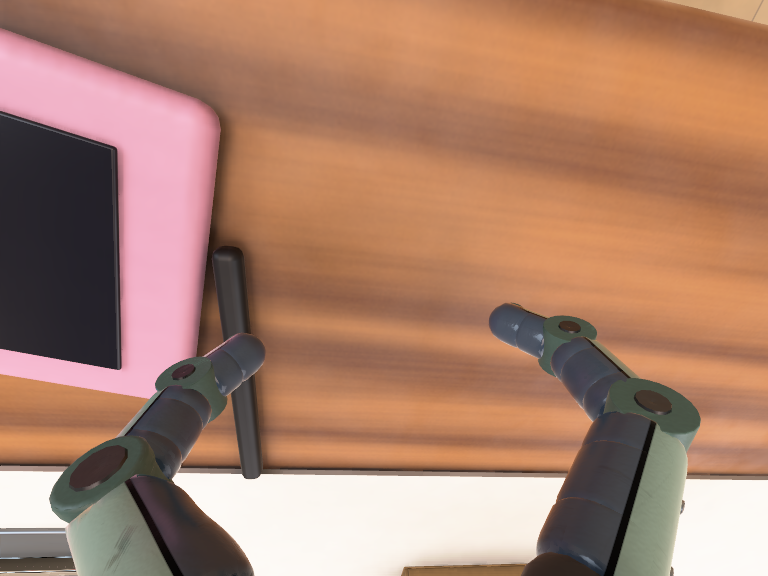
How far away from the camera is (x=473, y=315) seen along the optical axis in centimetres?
15.2

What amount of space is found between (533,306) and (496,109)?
0.289ft

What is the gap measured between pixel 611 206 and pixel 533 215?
3.3 cm

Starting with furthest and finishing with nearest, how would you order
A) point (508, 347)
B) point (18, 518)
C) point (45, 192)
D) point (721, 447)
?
point (721, 447) → point (18, 518) → point (508, 347) → point (45, 192)

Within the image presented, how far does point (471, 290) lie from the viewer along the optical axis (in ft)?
0.48

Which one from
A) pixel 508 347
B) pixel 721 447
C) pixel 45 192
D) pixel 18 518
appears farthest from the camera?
pixel 721 447

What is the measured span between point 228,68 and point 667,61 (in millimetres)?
147

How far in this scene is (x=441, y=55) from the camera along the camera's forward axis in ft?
0.34

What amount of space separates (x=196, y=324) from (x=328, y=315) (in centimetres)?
5.5

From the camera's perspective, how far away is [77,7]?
0.09 meters

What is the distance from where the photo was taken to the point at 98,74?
0.294ft

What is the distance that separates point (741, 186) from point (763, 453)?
220 millimetres

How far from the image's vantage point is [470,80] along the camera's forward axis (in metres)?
0.11

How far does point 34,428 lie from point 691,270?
1.096 ft

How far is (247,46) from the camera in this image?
0.10 metres

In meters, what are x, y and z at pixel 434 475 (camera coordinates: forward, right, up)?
(0.200, 0.032, -0.118)

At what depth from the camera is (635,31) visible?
4.12 inches

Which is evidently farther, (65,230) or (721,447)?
(721,447)

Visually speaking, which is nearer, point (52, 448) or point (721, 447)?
point (52, 448)

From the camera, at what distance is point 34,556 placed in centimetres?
20.2

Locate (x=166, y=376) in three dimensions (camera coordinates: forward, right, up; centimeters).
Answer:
(7.0, -4.8, -1.9)

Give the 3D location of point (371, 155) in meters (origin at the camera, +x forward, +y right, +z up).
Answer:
(0.116, -0.005, 0.048)

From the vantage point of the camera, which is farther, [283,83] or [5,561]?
[5,561]
